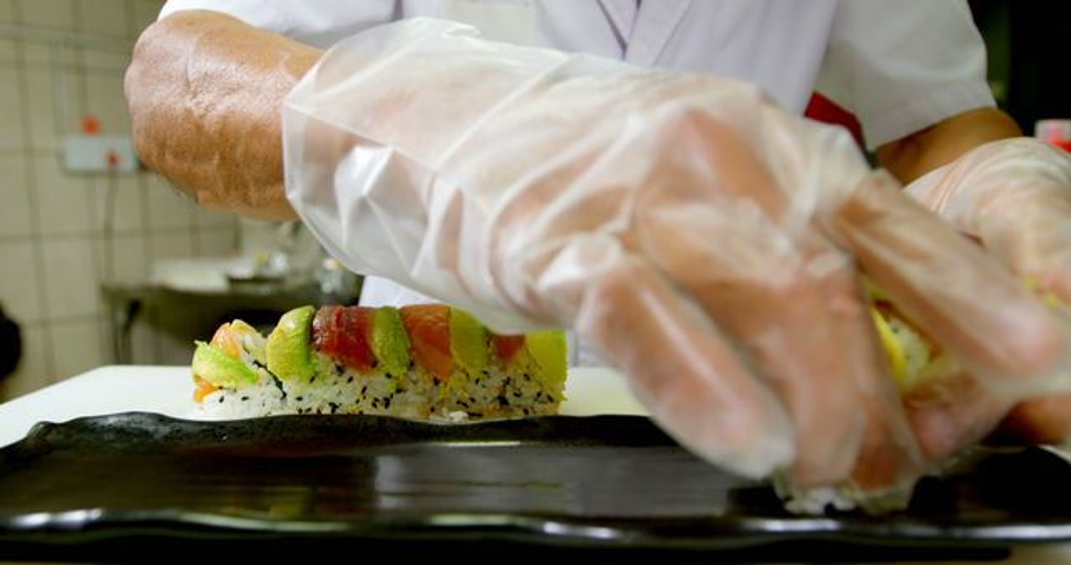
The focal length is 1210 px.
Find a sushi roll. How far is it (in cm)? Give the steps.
Location: (380, 365)
Opposite edges: (193, 365), (564, 368)
Span in the image = √((564 - 193)² + (368 - 365)²) = 371 px
True span ≈ 17.1 cm
Distance from the camera = focal length · true span / span in the image = 1210 · 17.1 / 371 = 55.8 cm
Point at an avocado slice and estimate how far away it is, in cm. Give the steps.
Location: (292, 346)
Opposite edges: (286, 380), (297, 308)
Span in the image = √((297 - 286)² + (380 - 308)²) = 73 px
True span ≈ 3.3 cm
Distance from the camera = focal length · true span / span in the image = 1210 · 3.3 / 73 = 54.7 cm
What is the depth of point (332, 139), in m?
0.42
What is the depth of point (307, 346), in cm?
55.9
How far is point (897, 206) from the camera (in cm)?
38.0
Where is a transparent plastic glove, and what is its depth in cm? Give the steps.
Location: (651, 234)
Opposite edges: (297, 94), (1046, 368)
Span in the image = √((1046 - 297)² + (368 - 94)²) = 798 px
True span ≈ 25.0 cm
Distance from the camera = focal length · true span / span in the image = 1210 · 25.0 / 798 = 37.9 cm
